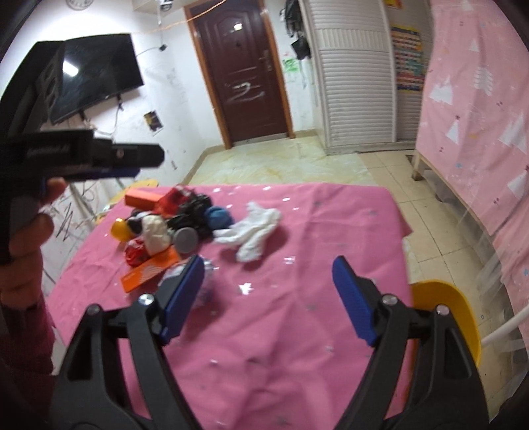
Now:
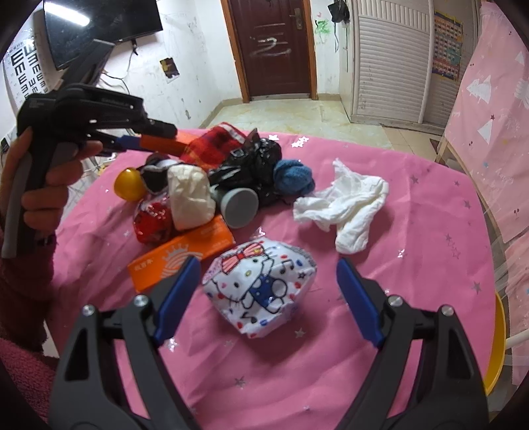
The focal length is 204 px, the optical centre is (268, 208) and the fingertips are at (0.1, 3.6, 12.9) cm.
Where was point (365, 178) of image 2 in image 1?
[267, 211]
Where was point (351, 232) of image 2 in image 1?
[247, 248]
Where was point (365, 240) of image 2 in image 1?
[257, 253]
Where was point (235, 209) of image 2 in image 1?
[182, 241]
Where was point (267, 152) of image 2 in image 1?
[201, 203]
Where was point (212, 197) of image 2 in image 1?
[168, 234]
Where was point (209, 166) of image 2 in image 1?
[169, 215]
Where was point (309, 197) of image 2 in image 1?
[223, 229]
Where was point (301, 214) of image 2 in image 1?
[216, 240]
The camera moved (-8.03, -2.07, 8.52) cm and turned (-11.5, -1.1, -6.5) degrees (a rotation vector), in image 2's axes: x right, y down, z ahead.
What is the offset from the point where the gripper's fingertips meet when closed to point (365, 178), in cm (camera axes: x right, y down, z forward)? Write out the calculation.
Same point in image 1: (267, 211)
Lens distortion: too large to triangulate
Depth by eye ≈ 16.3 cm
Right of the camera ≈ 8.6 cm
Down from the camera ≈ -2.7 cm
From the fingertips = (right, down, depth) - fingertips = (8.6, -2.7, 16.3) - (0.1, 3.6, 12.9) = (8.5, -6.3, 3.4) cm
Between the fingers? no
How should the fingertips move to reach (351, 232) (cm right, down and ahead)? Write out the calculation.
Same point in image 1: (247, 248)
Lens distortion: small
Without the rotation = (247, 248) rotated by (11.5, 1.1, 6.5) degrees = (249, 204)
Shift in x = 249 - 351 = -102 px
Pixels from centre = 249 - 268 = -19 px
Depth = (focal length * move right - pixels from centre * move ahead) / shift = (204 * (-8.03) - (-19) * 8.52) / (-102) = (-1638.12 - (-161.88)) / (-102) = -1476.24 / (-102) = 14.5 cm
Right of the camera ≈ 6.4 cm
Down from the camera ≈ 1.8 cm
From the fingertips = (right, down, depth) - fingertips = (6.4, 1.8, 14.5) - (0.1, 3.6, 12.9) = (6.3, -1.8, 1.6) cm
Between the fingers? no
